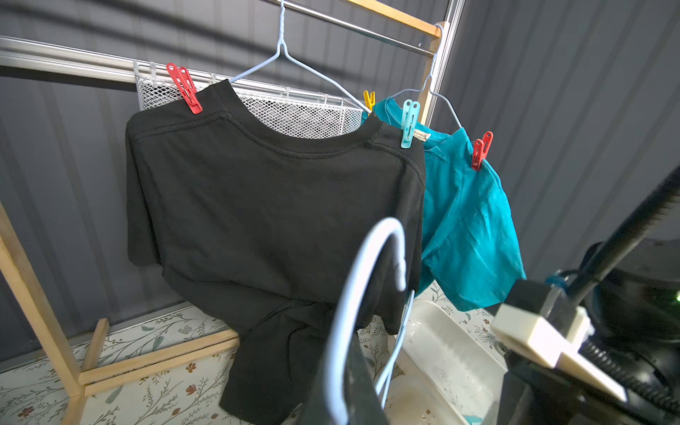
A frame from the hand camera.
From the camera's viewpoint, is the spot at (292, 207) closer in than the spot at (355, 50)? Yep.
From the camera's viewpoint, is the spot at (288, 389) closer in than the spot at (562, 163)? Yep.
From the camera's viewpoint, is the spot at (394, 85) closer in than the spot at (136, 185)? Nope.
